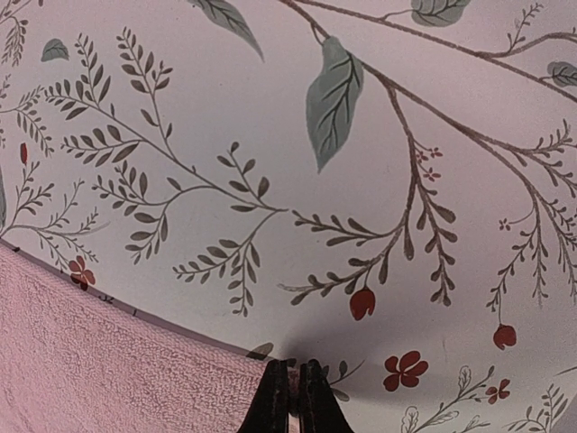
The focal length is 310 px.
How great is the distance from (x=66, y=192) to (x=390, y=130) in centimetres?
12.0

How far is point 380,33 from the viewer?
0.264ft

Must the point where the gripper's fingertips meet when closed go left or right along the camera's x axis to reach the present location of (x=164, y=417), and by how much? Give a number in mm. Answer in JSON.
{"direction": "left", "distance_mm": 54}

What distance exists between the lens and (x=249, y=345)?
0.10 metres

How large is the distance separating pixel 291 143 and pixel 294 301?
0.157 ft

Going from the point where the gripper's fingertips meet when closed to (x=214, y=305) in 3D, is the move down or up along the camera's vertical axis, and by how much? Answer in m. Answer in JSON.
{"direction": "up", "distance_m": 0.022}

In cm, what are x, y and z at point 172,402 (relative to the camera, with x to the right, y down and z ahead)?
(-4.7, 7.5, 10.1)

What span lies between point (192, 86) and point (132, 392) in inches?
4.81

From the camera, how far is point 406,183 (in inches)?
3.34

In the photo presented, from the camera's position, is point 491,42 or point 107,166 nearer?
point 491,42

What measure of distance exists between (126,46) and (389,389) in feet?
0.51

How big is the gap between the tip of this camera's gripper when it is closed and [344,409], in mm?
26

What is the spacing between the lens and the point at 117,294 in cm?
10.1

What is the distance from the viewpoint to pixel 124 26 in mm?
90

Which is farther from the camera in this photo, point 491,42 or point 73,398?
point 73,398

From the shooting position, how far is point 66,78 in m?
0.10

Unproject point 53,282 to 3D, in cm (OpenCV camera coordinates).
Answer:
(-10.4, 3.0, 10.5)

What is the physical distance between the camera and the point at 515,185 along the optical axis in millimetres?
80

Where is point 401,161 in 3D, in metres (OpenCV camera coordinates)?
(0.032, -0.015, 0.084)

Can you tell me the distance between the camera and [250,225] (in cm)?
9.2

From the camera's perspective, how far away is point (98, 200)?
0.10 m

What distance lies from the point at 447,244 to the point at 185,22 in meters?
0.11

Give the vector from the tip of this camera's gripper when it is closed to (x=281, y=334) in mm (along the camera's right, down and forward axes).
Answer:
(-4, -14, 1)

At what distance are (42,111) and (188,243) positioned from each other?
9.2 cm

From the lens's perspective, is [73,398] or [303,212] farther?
[73,398]
